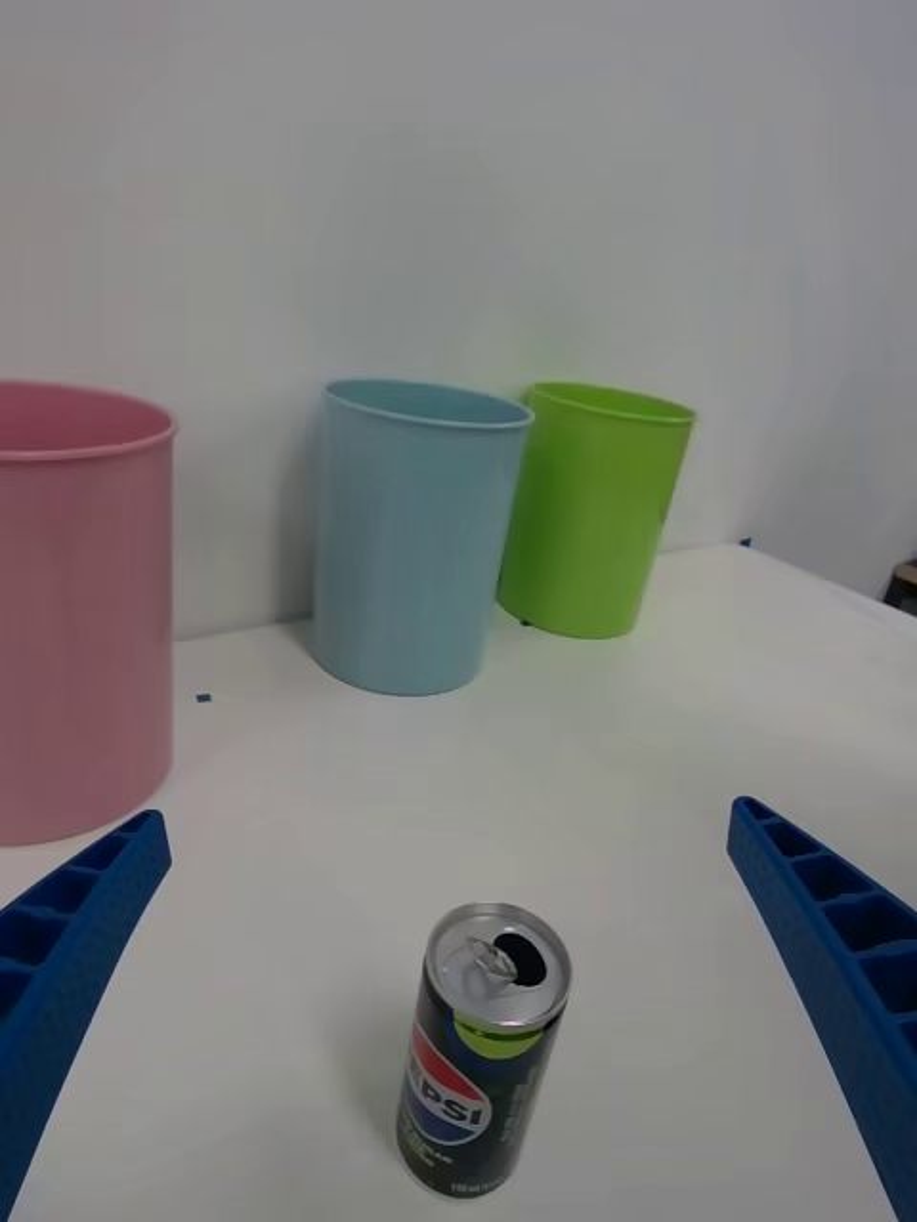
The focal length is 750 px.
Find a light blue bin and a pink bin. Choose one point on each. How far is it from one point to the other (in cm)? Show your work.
Light blue bin: pixel (415, 506), depth ~ 54.3 cm
Pink bin: pixel (85, 503), depth ~ 35.3 cm
Offset across the image ~ 14.8 cm
Depth offset = 54.3 - 35.3 = 19.0 cm
Total distance = sqrt(offset across the image**2 + depth offset**2) = sqrt(14.8**2 + 19.0**2) = 24.1 cm
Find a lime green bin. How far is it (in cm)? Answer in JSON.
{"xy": [593, 493], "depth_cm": 69.4}
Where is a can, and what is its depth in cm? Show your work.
Location: (488, 1012)
Edges: (412, 1039), (546, 1062)
Span in the image = sqrt((546 - 412)**2 + (1062 - 1039)**2) = 136 px
Actual span ~ 4.8 cm
Distance = focal length * actual span / span in the image = 750 * 4.8 / 136 = 26.5 cm
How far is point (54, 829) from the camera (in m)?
0.419
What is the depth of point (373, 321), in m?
0.618
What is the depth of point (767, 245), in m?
0.854
